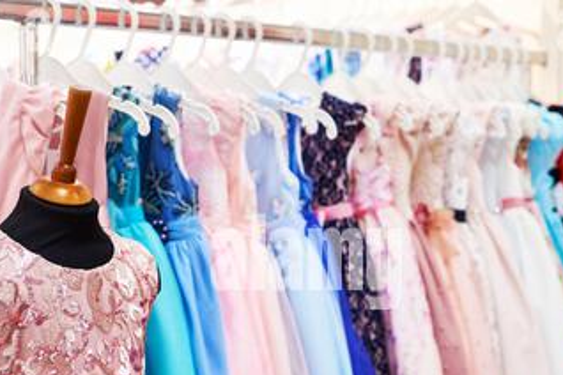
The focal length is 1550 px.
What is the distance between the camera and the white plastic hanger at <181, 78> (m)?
Approx. 2.70 m.
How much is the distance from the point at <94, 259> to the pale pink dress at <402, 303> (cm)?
Approx. 78 cm.
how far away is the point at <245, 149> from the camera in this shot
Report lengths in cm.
Approx. 276 cm.
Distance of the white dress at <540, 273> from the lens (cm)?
Approx. 309 cm.
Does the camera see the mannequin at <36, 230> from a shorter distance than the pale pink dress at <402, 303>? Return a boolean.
True
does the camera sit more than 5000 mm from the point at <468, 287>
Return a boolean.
False
